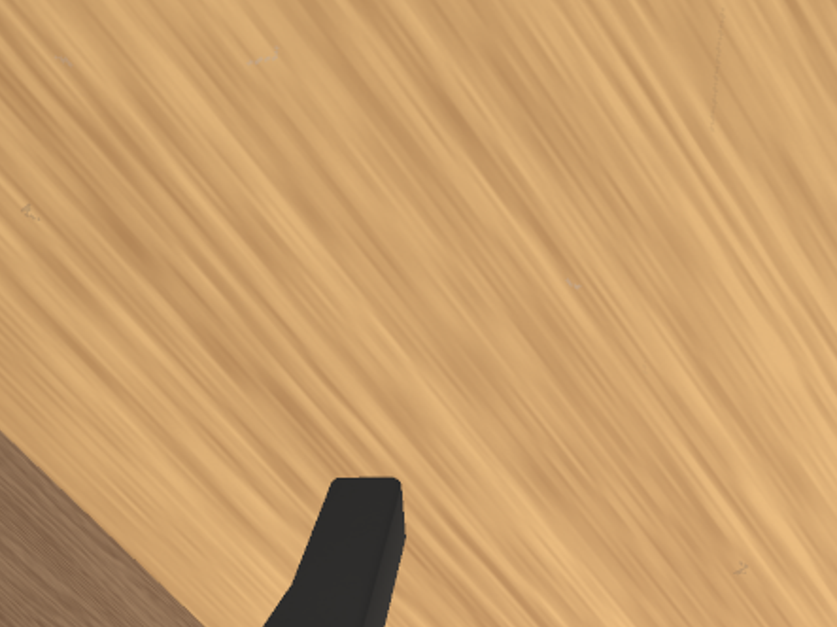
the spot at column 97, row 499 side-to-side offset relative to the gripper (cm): left 11.8
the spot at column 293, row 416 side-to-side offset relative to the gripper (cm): left 7.5
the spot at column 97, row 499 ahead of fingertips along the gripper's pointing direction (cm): 6.5
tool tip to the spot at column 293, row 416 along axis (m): 0.065
